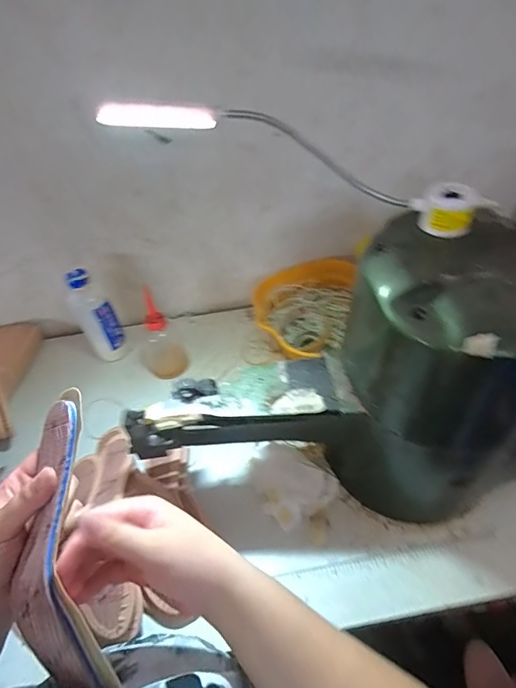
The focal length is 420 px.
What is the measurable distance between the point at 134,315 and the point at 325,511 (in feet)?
1.56

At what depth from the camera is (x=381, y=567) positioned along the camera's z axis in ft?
1.62

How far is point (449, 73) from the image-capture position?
0.55 metres

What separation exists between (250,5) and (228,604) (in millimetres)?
588

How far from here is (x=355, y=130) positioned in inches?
23.62

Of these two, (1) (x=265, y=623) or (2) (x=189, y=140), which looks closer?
(1) (x=265, y=623)

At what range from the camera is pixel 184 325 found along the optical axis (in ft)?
2.54

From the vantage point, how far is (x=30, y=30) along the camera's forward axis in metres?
0.35

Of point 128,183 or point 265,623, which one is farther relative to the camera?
point 128,183

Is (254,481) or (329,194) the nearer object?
(254,481)

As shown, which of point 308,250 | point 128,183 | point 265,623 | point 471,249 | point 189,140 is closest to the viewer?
point 265,623

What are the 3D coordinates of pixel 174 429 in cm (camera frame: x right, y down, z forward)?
(-8.8, 9.0, 43.8)

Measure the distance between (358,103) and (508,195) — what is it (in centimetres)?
32.9

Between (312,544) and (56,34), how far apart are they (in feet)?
1.99

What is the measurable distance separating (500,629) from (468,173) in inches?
37.96

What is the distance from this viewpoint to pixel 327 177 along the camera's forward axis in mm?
659

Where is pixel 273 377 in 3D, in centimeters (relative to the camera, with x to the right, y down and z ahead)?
(1.7, 3.7, 45.9)

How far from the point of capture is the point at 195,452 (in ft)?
1.94

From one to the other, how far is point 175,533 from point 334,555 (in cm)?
27.8

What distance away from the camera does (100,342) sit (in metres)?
0.69

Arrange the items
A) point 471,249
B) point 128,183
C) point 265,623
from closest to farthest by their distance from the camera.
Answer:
point 265,623 < point 471,249 < point 128,183

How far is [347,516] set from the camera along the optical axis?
536mm

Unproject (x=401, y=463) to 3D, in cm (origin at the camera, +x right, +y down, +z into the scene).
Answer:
(15.5, 12.9, 44.7)
